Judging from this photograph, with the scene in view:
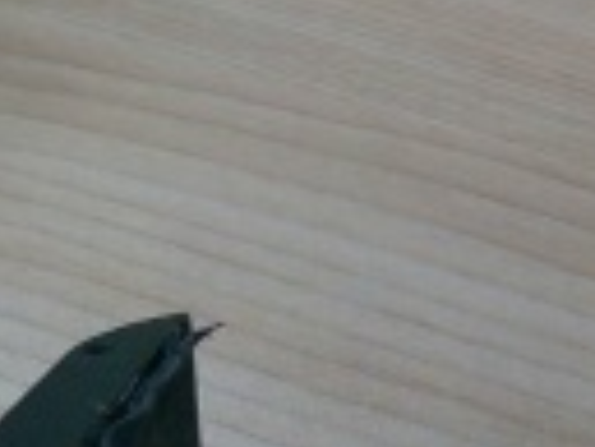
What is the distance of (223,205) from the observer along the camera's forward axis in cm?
17.5

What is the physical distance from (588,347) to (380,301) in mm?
33

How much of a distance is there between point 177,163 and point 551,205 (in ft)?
0.216

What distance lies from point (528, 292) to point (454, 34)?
65mm

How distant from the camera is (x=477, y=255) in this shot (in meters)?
0.163

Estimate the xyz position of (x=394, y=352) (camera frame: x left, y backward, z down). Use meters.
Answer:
(-0.015, -0.152, 0.020)

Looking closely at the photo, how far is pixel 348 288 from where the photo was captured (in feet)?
0.529

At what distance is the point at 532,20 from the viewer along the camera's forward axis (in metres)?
0.201

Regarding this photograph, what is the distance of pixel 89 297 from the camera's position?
165mm

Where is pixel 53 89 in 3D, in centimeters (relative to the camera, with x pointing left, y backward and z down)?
(4.4, -19.8, -2.4)

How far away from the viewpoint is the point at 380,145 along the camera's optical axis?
0.181m

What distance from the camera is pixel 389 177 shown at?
0.578 feet

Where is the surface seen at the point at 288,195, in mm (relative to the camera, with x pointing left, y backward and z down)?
(1, -176, -5)

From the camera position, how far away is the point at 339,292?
16.1cm

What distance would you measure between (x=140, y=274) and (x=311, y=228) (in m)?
0.029

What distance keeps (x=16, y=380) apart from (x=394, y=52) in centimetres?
9.2

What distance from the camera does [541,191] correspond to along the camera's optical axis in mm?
171

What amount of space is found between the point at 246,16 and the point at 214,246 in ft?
0.195
